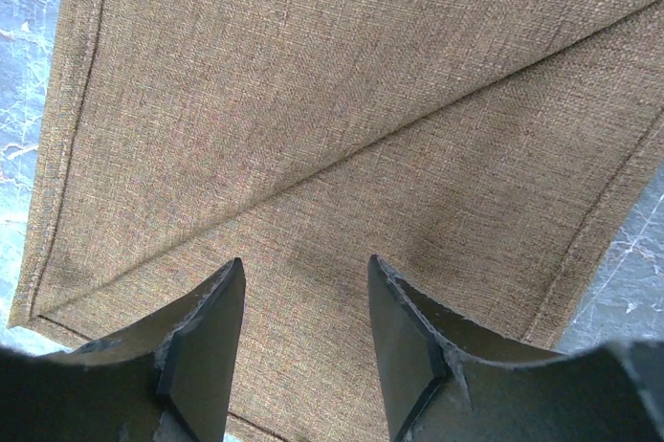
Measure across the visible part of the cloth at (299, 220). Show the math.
True size ≈ 26.9 cm
Edges: (29, 220), (622, 220)
Size in pixels = 622 - 29 = 593 px
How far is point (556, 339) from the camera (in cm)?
15.3
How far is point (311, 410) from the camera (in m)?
0.189
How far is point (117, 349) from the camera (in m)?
0.072
